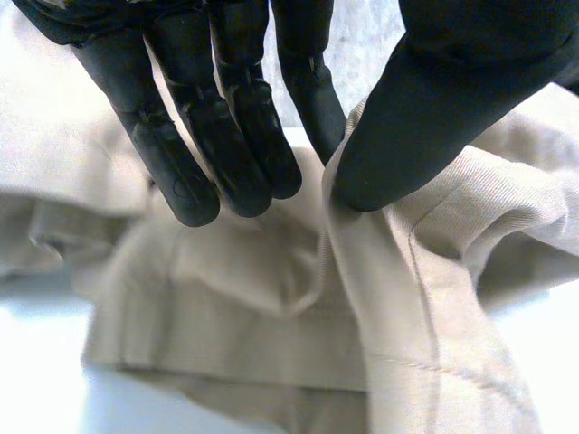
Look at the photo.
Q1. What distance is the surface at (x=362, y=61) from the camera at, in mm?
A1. The depth is 681 mm.

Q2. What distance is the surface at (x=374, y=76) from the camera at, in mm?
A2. The depth is 699 mm.

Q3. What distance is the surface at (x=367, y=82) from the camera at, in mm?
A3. The depth is 702 mm.

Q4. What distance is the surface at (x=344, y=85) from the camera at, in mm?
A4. The depth is 696 mm.

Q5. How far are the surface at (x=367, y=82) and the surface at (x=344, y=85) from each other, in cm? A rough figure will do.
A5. The distance is about 5 cm.

